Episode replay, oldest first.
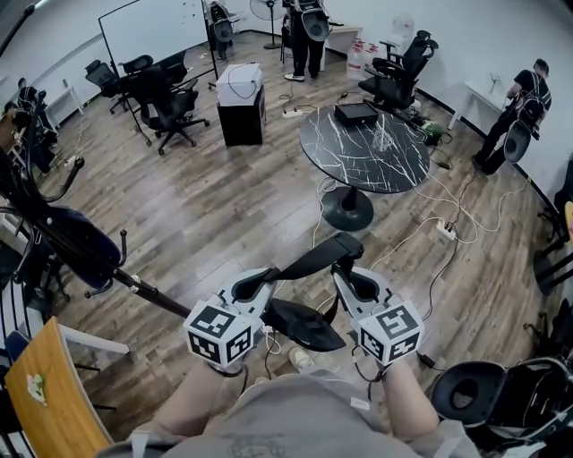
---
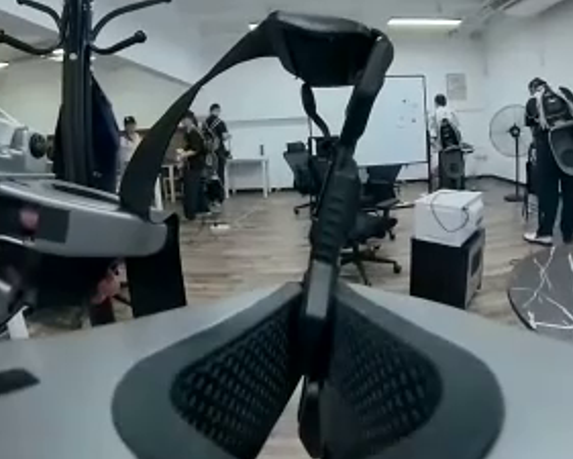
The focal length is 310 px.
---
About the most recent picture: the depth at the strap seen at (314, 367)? 0.12 meters
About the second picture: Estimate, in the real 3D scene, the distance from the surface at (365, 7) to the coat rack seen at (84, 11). 5.20 meters
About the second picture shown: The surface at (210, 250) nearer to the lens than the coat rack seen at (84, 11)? no
